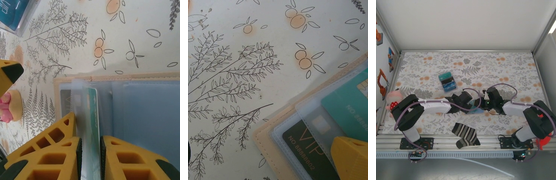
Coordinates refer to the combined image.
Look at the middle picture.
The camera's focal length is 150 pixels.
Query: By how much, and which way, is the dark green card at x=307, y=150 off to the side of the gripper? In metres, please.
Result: Just about 0.033 m to the right.
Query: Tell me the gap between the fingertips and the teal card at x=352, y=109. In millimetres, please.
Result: My estimate: 63 mm.
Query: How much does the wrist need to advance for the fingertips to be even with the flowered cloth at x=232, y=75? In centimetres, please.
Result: The flowered cloth at x=232, y=75: 5.1 cm.
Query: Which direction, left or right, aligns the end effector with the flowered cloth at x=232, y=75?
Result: Left, as far as I can tell.
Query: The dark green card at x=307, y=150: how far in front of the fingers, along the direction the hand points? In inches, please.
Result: Close to 0.2 in.
